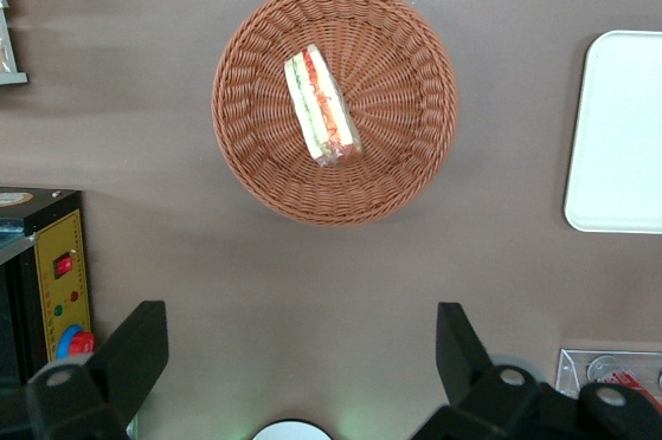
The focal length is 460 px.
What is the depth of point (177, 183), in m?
0.633
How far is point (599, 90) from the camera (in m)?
0.589
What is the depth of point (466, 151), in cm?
61.3
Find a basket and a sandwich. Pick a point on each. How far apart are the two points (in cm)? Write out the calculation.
Basket: at (387, 60), depth ≈ 57.3 cm
Sandwich: at (329, 133), depth ≈ 48.7 cm
Difference across the image ≈ 11.9 cm
Depth difference = 57.3 - 48.7 = 8.6 cm
Straight-line distance = √(difference across the image² + depth difference²) = √(11.9² + 8.6²) = 14.7 cm
